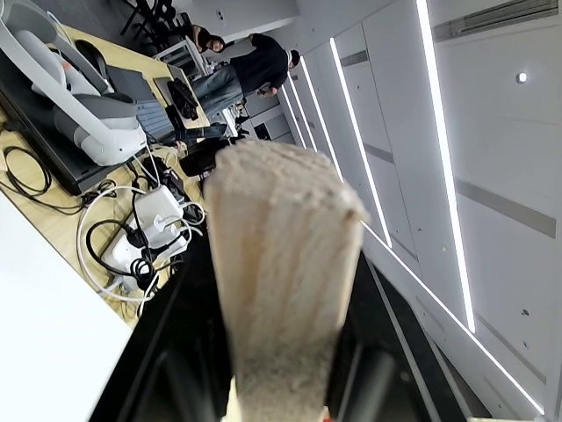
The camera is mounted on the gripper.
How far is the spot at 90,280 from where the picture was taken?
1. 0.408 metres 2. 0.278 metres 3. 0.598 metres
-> 1
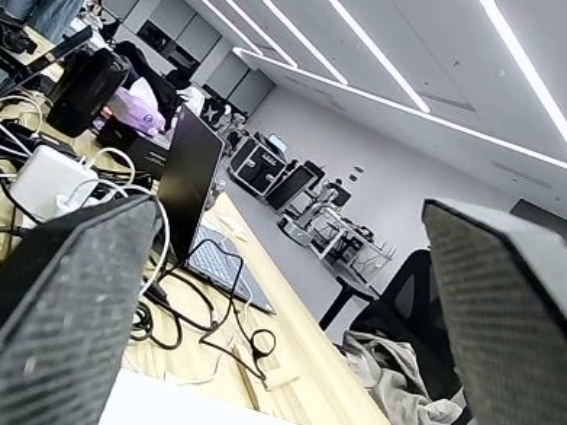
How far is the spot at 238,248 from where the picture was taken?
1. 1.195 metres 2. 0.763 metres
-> 1
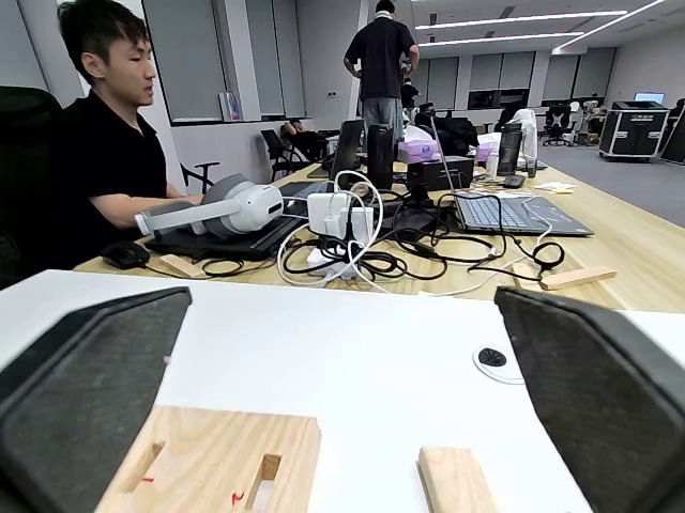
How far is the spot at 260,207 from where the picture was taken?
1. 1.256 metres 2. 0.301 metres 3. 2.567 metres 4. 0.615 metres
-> 4
